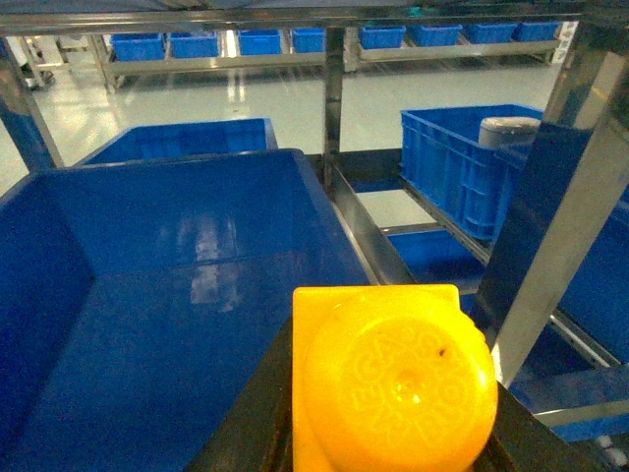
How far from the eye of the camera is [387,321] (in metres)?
0.064

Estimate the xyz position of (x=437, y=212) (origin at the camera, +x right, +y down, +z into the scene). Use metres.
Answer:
(0.253, -0.073, 0.878)

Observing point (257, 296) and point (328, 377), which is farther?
point (257, 296)

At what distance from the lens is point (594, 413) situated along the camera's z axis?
418mm

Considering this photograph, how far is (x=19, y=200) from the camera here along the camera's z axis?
45.4 centimetres

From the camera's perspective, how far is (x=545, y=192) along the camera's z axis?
22.3 cm

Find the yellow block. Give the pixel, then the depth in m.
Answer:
(393, 384), 0.061 m

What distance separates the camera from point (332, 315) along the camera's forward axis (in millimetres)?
73

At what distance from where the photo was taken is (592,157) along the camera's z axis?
7.78 inches

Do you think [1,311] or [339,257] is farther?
[1,311]

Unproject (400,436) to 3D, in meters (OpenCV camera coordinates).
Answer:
(0.011, 0.028, 0.059)

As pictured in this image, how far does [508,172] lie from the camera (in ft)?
1.923

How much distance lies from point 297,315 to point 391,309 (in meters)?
0.020

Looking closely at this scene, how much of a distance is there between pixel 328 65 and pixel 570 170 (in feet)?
2.518

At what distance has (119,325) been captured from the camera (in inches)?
20.04

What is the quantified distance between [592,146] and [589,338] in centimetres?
39.6

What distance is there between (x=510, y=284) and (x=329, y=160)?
0.773 metres

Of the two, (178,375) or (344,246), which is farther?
(178,375)
